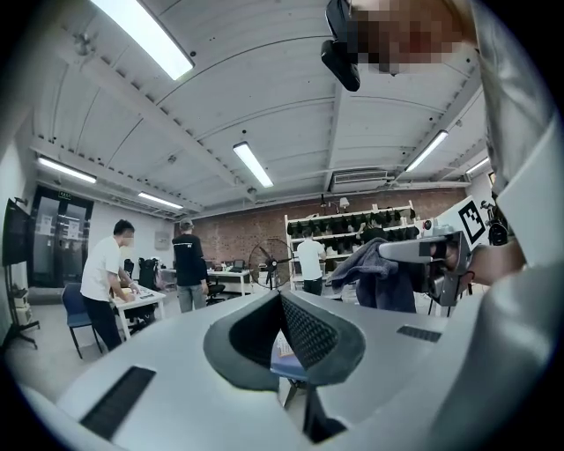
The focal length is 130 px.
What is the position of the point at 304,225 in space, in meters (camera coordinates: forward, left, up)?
(2.912, -0.591, -0.016)

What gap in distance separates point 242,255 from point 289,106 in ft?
11.662

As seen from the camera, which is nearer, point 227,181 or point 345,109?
point 345,109

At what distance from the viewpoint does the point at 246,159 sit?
5.690ft

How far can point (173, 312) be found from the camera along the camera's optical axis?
2059 millimetres

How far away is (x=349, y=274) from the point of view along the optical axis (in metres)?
0.183

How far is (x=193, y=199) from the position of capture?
369.6 cm

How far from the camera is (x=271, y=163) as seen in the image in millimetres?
2504

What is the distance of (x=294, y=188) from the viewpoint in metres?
3.566

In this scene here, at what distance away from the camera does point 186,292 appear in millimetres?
1386

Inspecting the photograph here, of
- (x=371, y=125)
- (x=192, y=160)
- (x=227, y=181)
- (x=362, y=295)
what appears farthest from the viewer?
(x=227, y=181)

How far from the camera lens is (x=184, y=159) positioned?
1.986 metres

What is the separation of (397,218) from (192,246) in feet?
12.256

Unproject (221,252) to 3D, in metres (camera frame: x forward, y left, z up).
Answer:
(3.906, 1.751, -0.875)

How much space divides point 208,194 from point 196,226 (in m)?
1.672

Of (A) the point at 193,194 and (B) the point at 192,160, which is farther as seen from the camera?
(A) the point at 193,194

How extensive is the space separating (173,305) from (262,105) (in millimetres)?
4283

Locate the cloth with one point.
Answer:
(376, 275)
